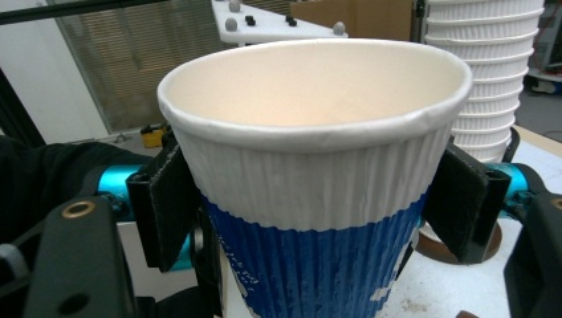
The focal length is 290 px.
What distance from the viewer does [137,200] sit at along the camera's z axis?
2.88 inches

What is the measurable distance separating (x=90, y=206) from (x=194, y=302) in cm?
40.9

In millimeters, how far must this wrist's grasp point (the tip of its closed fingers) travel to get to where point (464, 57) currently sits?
197

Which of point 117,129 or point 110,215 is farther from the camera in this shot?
point 117,129

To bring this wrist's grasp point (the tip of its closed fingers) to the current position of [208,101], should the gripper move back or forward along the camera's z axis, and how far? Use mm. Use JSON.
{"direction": "back", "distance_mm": 22}

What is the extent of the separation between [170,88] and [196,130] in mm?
27

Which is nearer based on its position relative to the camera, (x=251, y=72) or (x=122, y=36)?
(x=251, y=72)

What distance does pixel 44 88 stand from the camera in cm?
229.8

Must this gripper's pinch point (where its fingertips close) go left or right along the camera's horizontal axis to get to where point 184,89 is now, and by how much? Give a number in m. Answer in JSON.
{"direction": "left", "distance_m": 0.036}

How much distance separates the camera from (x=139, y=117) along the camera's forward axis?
8.438 ft

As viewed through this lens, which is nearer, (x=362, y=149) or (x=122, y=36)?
(x=362, y=149)

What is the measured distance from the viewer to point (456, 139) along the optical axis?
25.3cm

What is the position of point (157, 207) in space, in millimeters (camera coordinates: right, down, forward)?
(-32, 13, 75)

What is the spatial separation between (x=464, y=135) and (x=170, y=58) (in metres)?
2.536

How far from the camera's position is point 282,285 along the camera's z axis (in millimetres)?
72

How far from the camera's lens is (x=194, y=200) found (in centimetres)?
9.7

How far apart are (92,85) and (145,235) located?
2862 mm

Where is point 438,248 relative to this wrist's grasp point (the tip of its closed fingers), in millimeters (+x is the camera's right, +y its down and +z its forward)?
(158, 89, 192)

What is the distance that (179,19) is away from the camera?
226.4 centimetres

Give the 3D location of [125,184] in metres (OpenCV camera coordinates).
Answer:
(-0.043, 0.007, 0.079)

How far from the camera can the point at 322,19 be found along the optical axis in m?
1.726

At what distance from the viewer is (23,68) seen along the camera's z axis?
2213 millimetres

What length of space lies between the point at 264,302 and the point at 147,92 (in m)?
2.735

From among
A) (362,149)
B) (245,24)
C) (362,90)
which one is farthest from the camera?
(245,24)

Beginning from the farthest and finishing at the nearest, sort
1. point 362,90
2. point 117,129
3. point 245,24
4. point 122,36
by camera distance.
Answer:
point 117,129 > point 122,36 > point 245,24 > point 362,90

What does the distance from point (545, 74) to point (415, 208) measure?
2.977m

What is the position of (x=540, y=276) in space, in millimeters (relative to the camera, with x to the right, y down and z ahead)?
(58, 26, 64)
